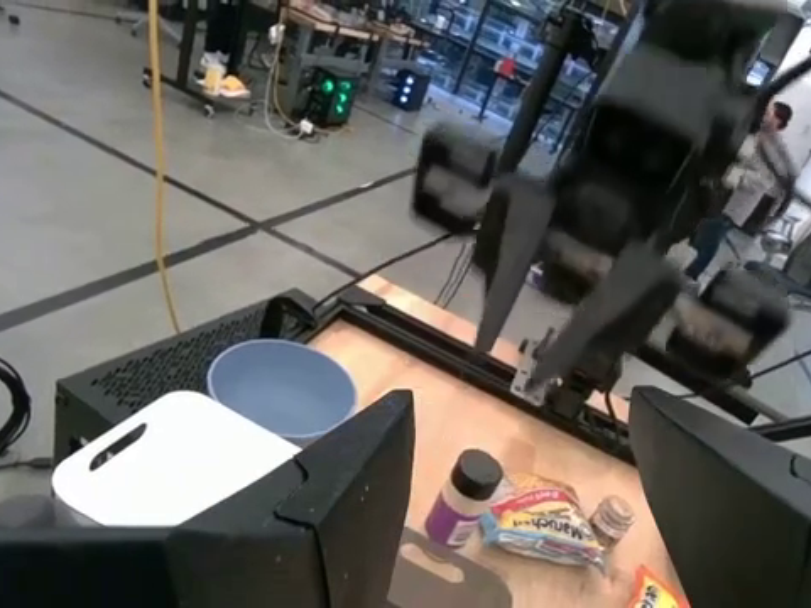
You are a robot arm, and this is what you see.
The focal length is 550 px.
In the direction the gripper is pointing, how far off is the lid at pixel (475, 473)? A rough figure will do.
That'd be 32 cm.
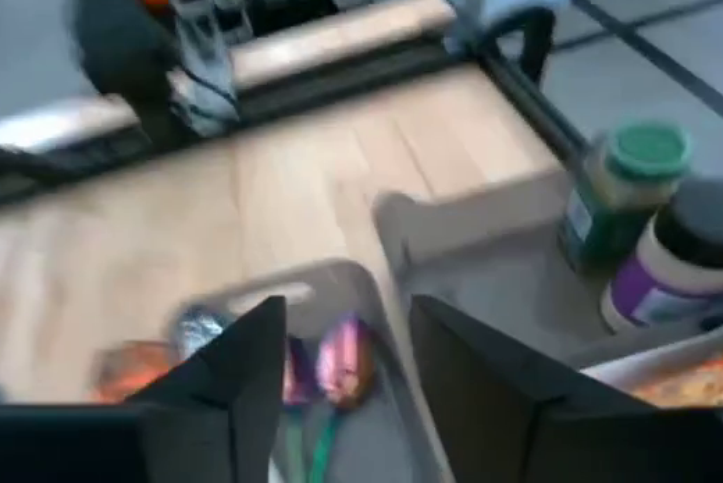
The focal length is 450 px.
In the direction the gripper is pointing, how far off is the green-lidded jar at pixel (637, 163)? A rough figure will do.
That'd be 16 cm.
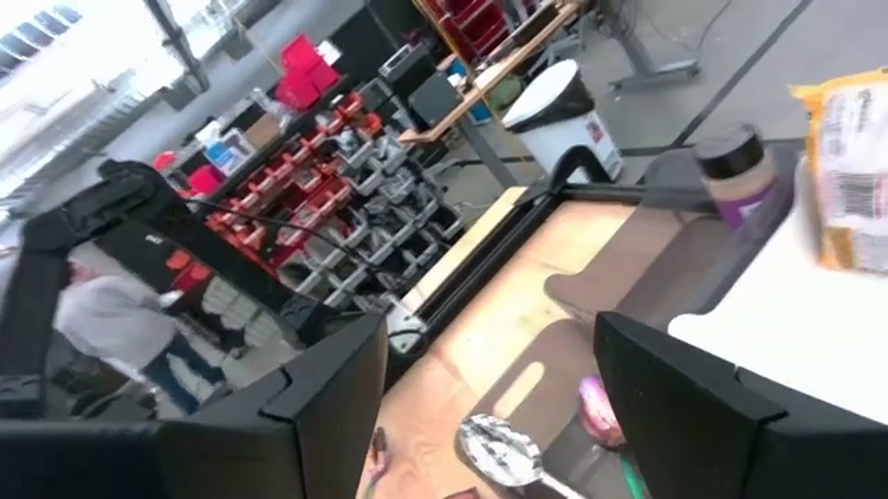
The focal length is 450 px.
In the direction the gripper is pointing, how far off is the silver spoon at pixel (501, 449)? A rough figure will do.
That'd be 16 cm.
